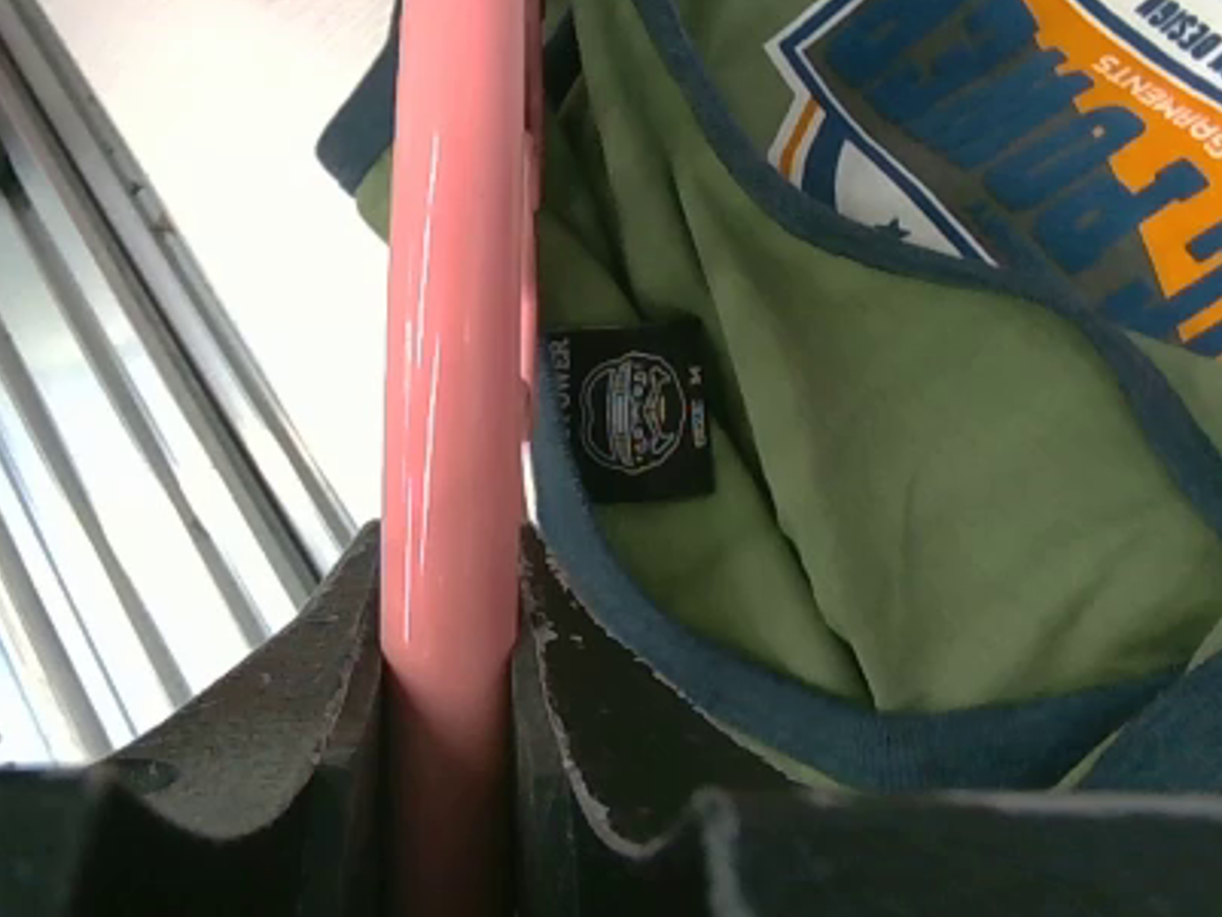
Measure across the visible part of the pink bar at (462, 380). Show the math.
Real size ≈ 1.2 cm
Endpoints: (389, 378), (523, 382)
Size in the image = √((523 − 389)² + (382 − 378)²) = 134 px
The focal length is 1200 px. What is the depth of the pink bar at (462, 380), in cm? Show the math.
Depth = focal length × real size / size in the image = 1200 × 1.2 / 134 = 10.7 cm
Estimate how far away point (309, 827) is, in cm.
6.4
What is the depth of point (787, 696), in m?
0.245
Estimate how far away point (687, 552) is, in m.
0.263
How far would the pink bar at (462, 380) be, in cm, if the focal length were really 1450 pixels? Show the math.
Depth = focal length × real size / size in the image = 1450 × 1.2 / 134 = 13.0 cm
